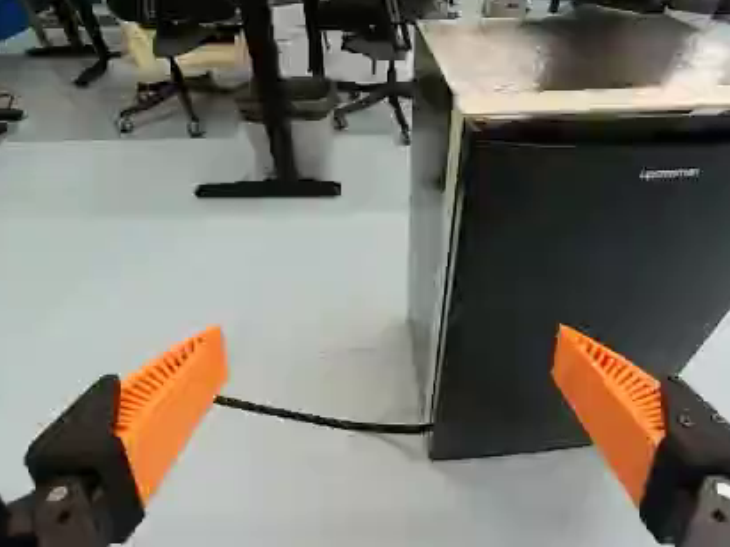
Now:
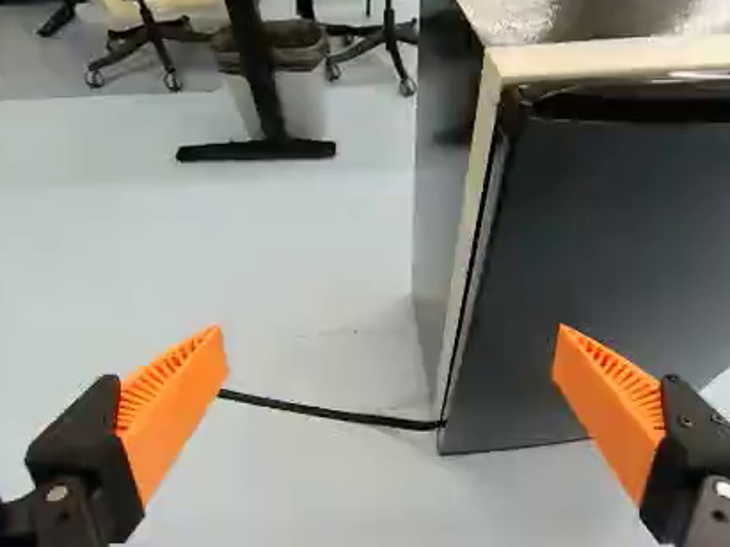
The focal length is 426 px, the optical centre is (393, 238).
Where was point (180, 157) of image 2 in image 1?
[198, 193]
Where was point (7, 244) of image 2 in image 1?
[38, 266]
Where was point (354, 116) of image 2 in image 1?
[357, 160]
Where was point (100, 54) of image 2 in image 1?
[130, 103]
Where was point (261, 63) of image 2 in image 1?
[278, 112]
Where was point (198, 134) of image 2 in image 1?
[216, 173]
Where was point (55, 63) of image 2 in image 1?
[89, 109]
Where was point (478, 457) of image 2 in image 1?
[467, 463]
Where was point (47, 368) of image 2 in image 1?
[69, 376]
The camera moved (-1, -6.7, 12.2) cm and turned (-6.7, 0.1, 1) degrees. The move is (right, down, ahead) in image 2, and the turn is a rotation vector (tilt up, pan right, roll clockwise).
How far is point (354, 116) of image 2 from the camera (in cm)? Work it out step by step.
Match in image 1: (357, 160)
Lens distortion: small
Without the rotation = (357, 160) rotated by (6.7, -0.1, -1) degrees = (353, 108)
Parallax in y = 108 - 116 = -8 px, too small to triangulate
Depth by eye ≈ 171.2 cm
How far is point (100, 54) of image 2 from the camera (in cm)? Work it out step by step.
Match in image 1: (130, 103)
Lens distortion: small
Without the rotation = (130, 103) rotated by (6.7, -0.1, -1) degrees = (114, 51)
Parallax in x = 114 - 100 = 14 px
Pixels from centre = 114 - 393 = -279 px
Depth = (focal length · move right - pixels from centre · move ahead) / parallax = (426 · (-1) - (-279) · 12.2) / 14 = (-426 - (-3403.8)) / 14 = 2977.8 / 14 = 212.7 cm
